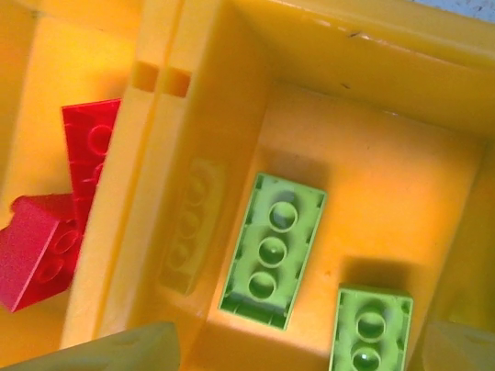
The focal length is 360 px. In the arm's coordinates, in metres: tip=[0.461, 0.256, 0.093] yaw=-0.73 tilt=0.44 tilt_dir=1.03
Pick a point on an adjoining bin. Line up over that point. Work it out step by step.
Adjoining bin: pixel (37, 73)
Where the gripper would land: (313, 276)
Gap right in the picture ~ -0.135 m
Gap up in the picture ~ 0.100 m
Picture right, in the arm's axes = (cos(yaw), sin(yaw)) = (cos(-0.73), sin(-0.73)) = (0.745, -0.667)
Picture up, in the arm's axes = (-sin(yaw), cos(yaw)) = (0.667, 0.745)
Move = gap right * picture right + gap up * picture up = -0.135 * (0.745, -0.667) + 0.100 * (0.667, 0.745) = (-0.034, 0.165) m
Target = tip + move = (0.461, 0.256) + (-0.034, 0.165) = (0.427, 0.421) m
Length of the move = sqrt((-0.034)**2 + 0.165**2) = 0.168 m
Already lined up (within 0.02 m)? 0.168 >= 0.02, so no
